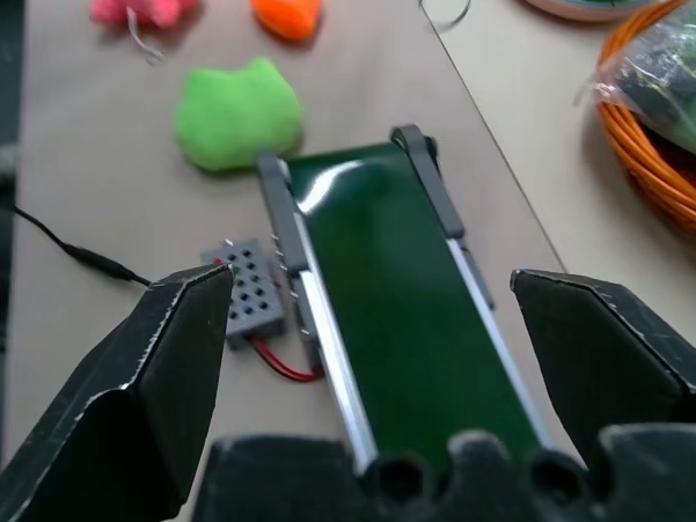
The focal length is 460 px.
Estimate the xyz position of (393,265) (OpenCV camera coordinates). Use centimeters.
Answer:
(2.6, 0.2, 26.2)

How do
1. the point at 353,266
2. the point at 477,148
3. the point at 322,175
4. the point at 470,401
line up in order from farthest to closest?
the point at 477,148 > the point at 322,175 > the point at 353,266 > the point at 470,401

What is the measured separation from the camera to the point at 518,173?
1.257 ft

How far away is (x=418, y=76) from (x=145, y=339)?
0.418m

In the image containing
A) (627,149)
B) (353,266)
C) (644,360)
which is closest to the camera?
(644,360)

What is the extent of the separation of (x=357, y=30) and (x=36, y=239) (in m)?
0.338

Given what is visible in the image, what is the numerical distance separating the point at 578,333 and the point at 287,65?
0.399m

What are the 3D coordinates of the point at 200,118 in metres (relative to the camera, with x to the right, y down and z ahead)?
(-0.106, -0.103, 0.328)

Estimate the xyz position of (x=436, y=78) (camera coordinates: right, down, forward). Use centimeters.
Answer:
(8.3, -17.2, 42.8)

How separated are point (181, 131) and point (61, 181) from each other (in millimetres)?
99

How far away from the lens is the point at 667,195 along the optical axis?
308mm

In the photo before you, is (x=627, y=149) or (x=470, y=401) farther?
(x=627, y=149)

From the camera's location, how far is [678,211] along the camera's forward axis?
312 mm

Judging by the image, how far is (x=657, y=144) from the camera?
360 millimetres

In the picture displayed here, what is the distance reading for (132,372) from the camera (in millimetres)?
59

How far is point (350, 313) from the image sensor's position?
0.806ft

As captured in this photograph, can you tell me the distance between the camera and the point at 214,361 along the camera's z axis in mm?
89

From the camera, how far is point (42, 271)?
30.4 cm

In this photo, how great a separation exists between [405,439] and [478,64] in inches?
14.53

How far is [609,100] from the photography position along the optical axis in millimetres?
332

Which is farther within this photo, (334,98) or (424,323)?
(334,98)

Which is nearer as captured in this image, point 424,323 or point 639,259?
point 424,323

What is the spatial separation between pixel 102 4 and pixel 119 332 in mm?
440
